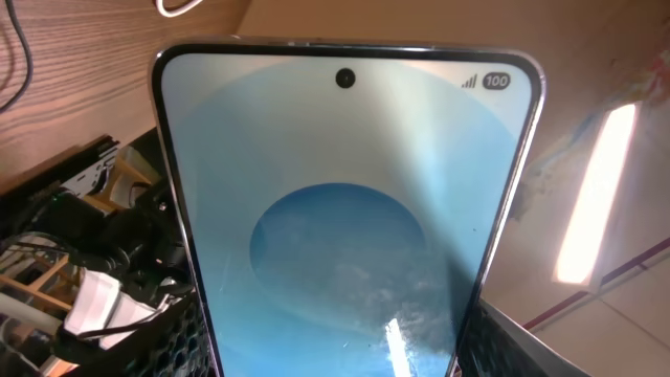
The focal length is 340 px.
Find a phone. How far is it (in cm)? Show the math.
Position in the image: (345, 148)
Edges: (178, 208), (508, 208)
Size in the image = 508 - 178 = 330 px
Physical size ≈ 6.9 cm
Depth = focal length · physical size / size in the image = 340 · 6.9 / 330 = 7.1 cm
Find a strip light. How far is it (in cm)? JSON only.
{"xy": [580, 247], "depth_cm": 164.4}
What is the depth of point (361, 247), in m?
0.075
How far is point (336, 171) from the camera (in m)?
0.067
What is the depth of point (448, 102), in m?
0.061
